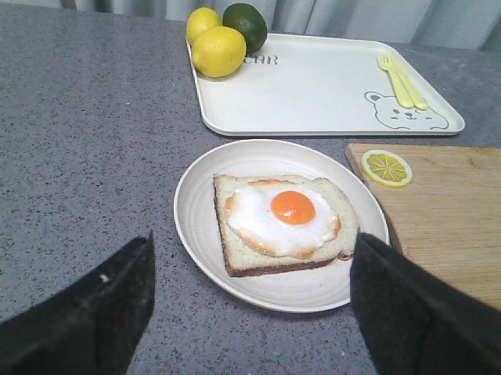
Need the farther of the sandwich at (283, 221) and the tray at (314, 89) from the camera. The farther one is the tray.
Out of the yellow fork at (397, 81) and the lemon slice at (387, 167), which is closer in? I'd say the lemon slice.
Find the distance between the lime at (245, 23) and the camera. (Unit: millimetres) It's 568mm away.
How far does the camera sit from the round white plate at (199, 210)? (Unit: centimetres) 35.6cm or so.
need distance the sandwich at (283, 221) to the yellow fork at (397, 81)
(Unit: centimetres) Around 39.6cm.
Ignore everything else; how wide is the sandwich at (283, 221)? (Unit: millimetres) Approximately 130mm.
